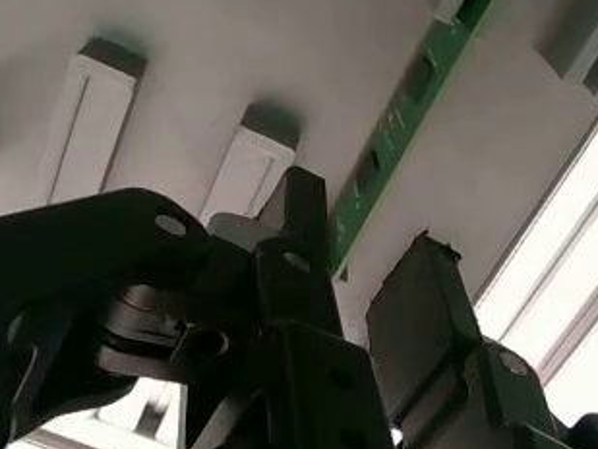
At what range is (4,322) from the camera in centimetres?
8.2

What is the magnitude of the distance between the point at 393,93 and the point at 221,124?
0.163ft

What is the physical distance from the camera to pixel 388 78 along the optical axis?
0.21 metres

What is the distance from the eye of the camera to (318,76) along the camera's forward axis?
0.707 ft

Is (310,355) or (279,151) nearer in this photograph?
(310,355)

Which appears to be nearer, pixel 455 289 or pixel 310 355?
pixel 310 355

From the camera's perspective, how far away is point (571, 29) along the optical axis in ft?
0.64

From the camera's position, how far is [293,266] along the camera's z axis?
11.9 cm

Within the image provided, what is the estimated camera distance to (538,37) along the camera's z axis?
0.21m

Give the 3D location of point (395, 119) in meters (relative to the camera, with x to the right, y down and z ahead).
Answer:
(0.026, -0.028, 0.211)

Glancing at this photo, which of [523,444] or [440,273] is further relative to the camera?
[440,273]

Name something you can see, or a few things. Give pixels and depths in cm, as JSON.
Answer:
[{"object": "ram", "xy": [436, 64], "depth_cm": 19.5}]

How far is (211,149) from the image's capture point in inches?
8.94

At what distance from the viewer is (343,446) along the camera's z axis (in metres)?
0.08

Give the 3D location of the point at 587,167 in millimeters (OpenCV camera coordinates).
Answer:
(87, -17, 231)

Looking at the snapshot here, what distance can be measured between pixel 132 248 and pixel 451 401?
56mm

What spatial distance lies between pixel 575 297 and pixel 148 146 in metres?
0.15

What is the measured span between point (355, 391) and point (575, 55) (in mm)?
129
